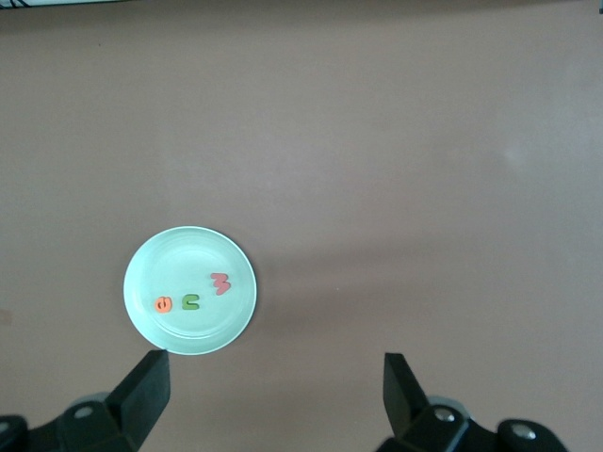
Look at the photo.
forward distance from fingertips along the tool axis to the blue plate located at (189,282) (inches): 15.8
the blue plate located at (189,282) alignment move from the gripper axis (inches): left 6.5; down 2.9
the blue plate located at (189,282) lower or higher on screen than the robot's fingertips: higher
